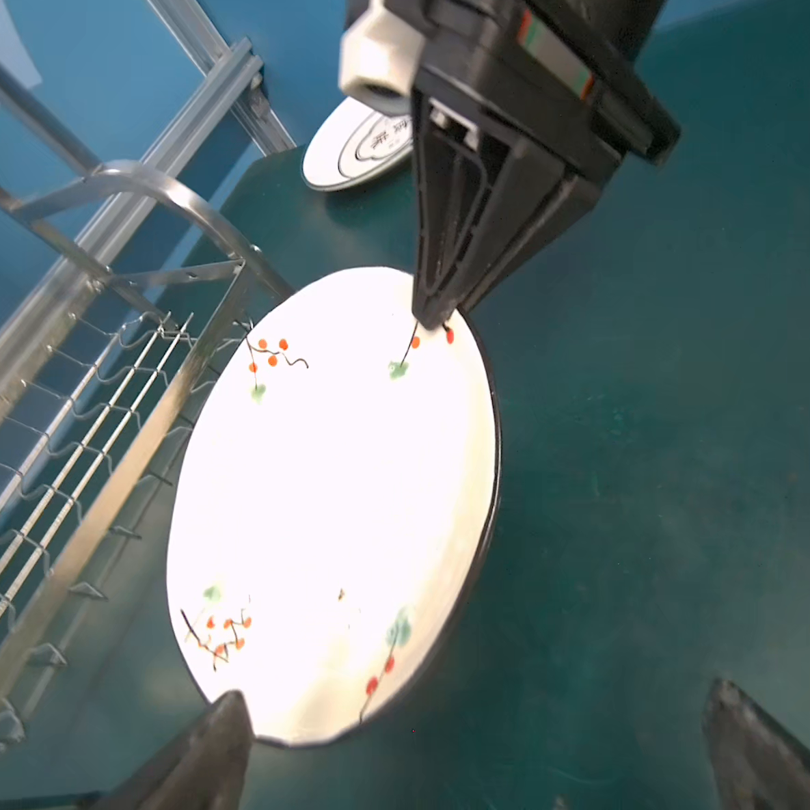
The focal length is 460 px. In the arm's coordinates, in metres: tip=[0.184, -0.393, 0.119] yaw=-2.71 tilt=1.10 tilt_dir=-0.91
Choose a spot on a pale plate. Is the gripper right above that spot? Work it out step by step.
Pale plate: pixel (338, 487)
Spot straight below the gripper: (578, 739)
Offset right in the picture ≈ -0.081 m
Offset up in the picture ≈ 0.088 m
Picture right, in the arm's axes = (cos(yaw), sin(yaw)) = (cos(-2.71), sin(-2.71)) = (-0.908, -0.418)
Picture up, in the arm's axes = (-sin(yaw), cos(yaw)) = (0.418, -0.908)
Move = offset right * picture right + offset up * picture up = -0.081 * (-0.908, -0.418) + 0.088 * (0.418, -0.908) = (0.110, -0.046) m
Target = tip + move = (0.184, -0.393) + (0.110, -0.046) = (0.294, -0.439) m
Distance to move = sqrt(0.110^2 + (-0.046)^2) = 0.119 m
Lined up (within 0.02 m)? 0.119 >= 0.02, so no
